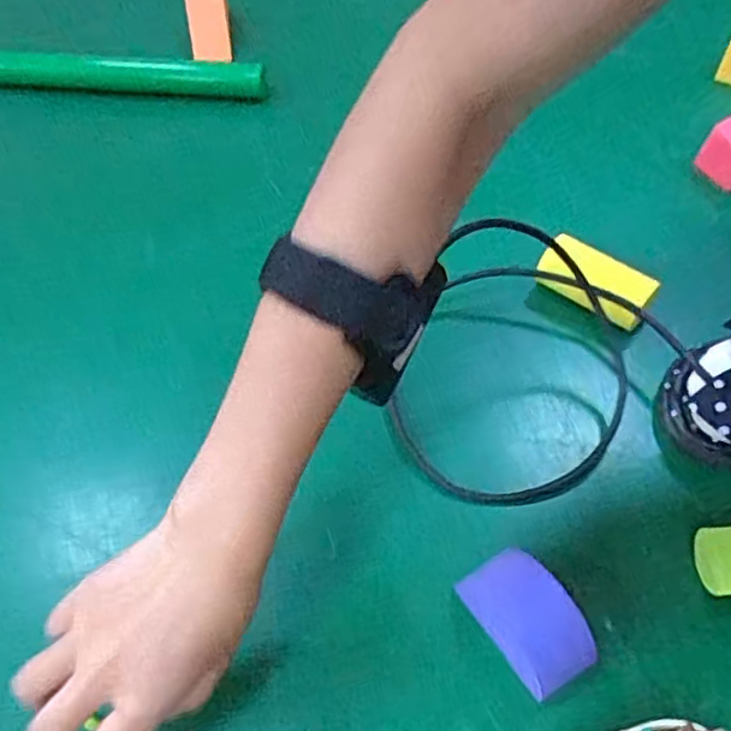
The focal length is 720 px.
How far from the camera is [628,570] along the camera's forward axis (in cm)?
40.4

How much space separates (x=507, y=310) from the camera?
1.659 feet

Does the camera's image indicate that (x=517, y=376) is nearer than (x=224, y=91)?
Yes

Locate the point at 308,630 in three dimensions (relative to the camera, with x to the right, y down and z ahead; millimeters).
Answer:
(-31, 146, 390)

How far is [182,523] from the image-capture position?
0.291 meters

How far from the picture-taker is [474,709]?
1.195ft

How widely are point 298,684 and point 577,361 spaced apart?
26.7cm

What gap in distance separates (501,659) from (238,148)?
0.518 meters

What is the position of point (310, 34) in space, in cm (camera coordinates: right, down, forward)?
(-4.7, -27.8, 62.0)

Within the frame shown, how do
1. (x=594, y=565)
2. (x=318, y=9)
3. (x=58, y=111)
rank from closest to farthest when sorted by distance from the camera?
1. (x=594, y=565)
2. (x=318, y=9)
3. (x=58, y=111)

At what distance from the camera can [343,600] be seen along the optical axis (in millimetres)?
400

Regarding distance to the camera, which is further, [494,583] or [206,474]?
[494,583]

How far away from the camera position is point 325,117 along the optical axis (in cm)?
71.6

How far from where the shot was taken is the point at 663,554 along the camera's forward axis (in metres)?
0.408

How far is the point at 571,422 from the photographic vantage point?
460 mm

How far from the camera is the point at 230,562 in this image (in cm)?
28.8

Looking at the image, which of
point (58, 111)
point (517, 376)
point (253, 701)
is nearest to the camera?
point (253, 701)

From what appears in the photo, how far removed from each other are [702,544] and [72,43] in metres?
0.961

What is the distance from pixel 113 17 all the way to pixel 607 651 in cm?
92.0

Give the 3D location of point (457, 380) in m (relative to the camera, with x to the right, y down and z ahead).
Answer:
(0.061, 0.010, 0.487)

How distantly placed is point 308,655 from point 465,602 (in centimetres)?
9.0

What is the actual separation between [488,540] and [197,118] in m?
0.466

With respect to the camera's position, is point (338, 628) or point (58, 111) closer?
point (338, 628)
